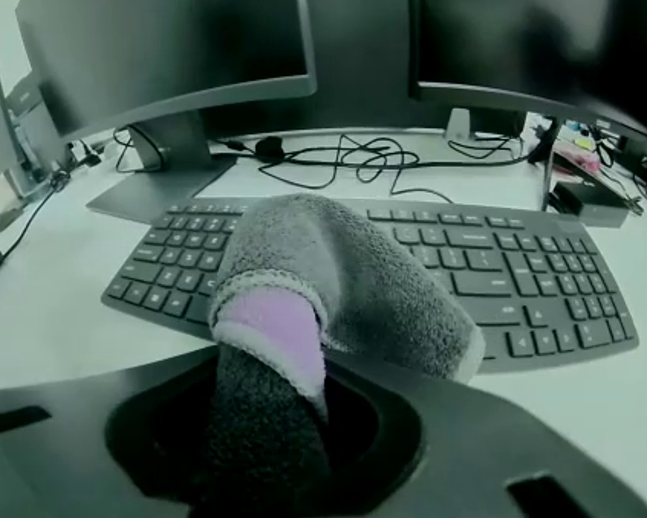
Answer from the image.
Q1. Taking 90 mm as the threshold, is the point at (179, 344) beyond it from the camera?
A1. Yes.

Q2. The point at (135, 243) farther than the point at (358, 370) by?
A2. 113 mm.

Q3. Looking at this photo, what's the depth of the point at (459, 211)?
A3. 185 mm.

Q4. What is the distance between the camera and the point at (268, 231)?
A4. 107 mm.

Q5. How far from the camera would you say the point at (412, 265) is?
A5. 124 mm.

